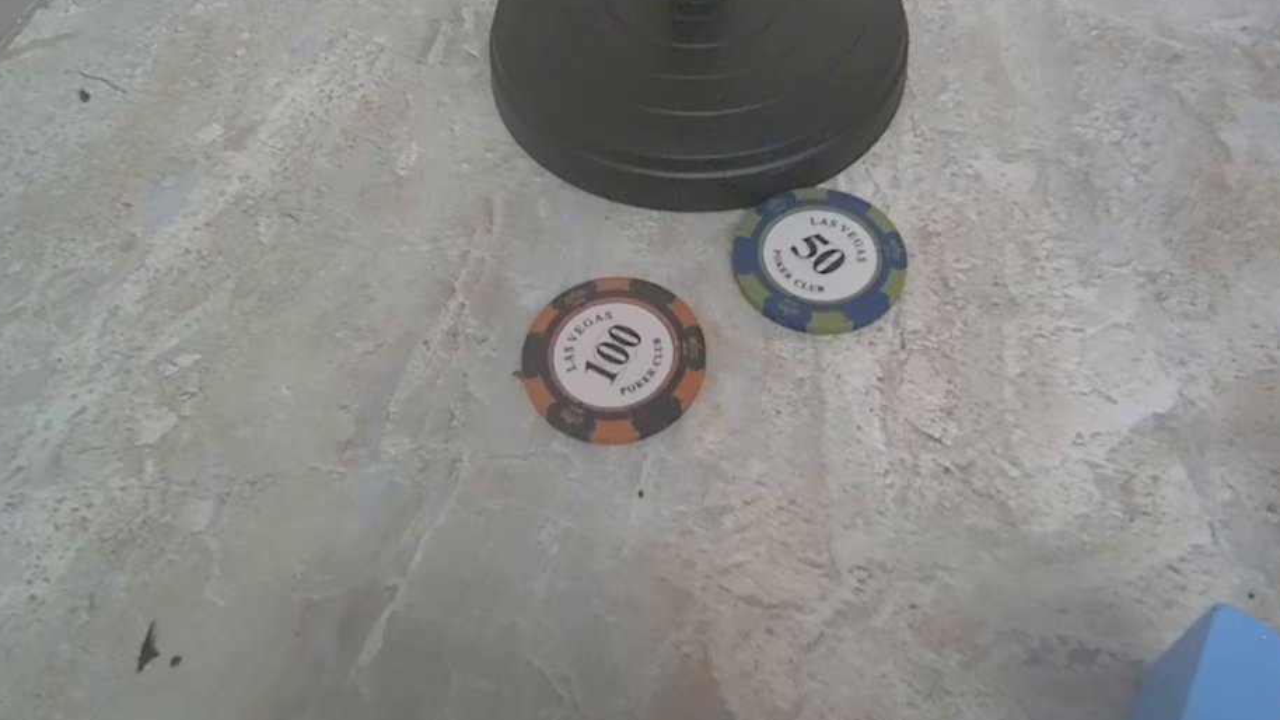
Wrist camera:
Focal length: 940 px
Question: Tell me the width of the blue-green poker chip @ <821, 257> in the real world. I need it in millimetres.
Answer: Around 39 mm, I'd say.

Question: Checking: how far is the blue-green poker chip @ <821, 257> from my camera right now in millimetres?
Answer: I'd estimate 212 mm.

